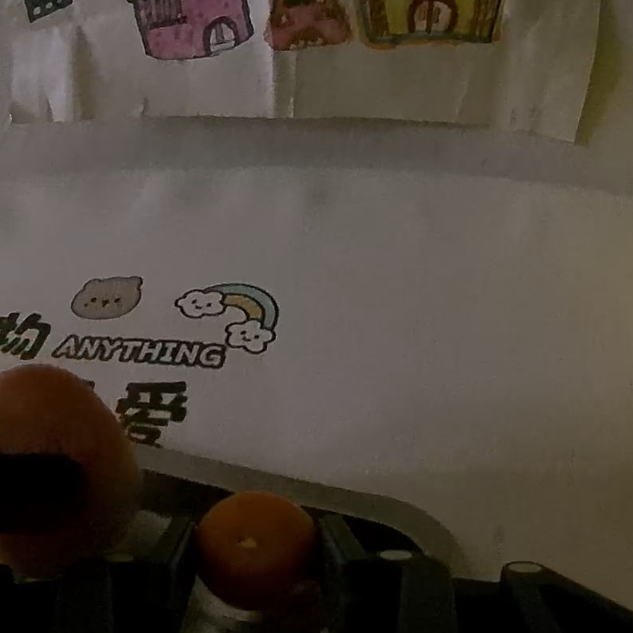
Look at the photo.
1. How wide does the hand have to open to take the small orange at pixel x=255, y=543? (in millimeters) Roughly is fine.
26 mm
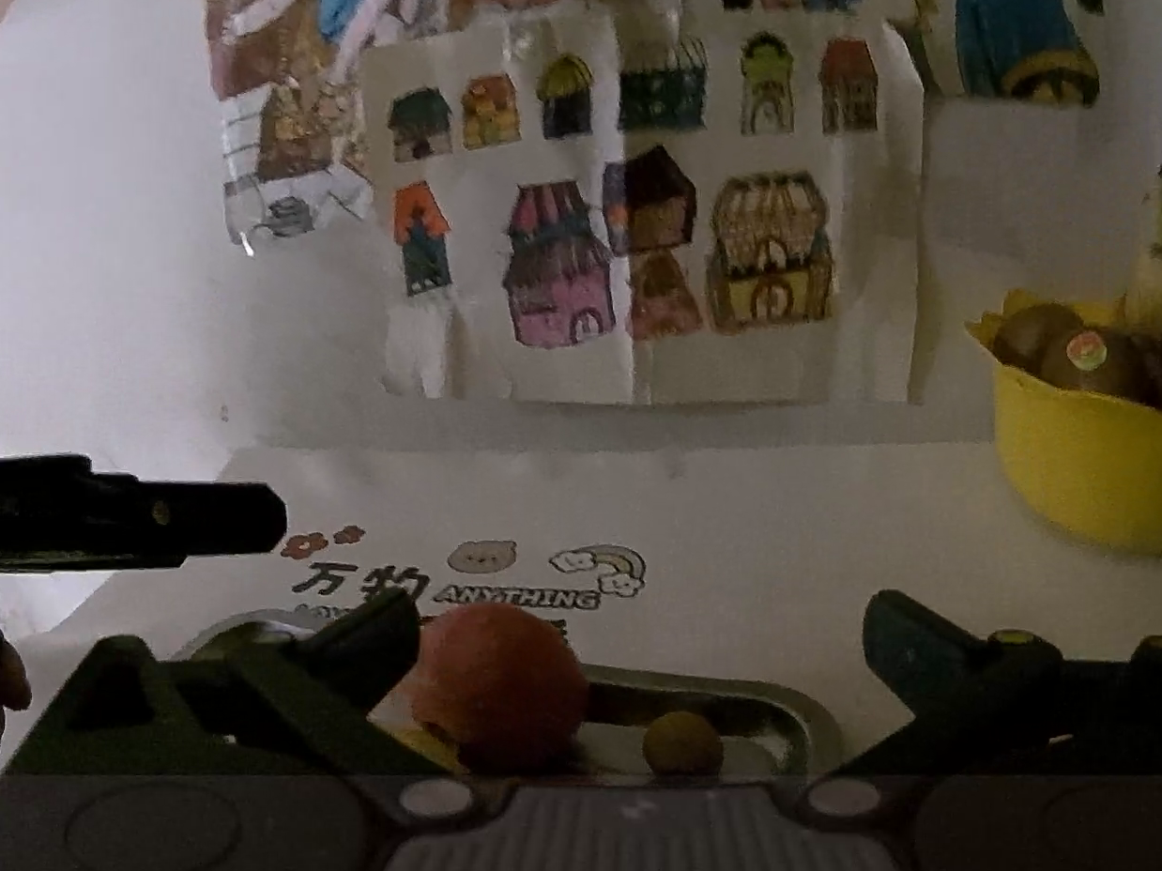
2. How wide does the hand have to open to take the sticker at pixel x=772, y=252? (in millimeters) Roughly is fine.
77 mm
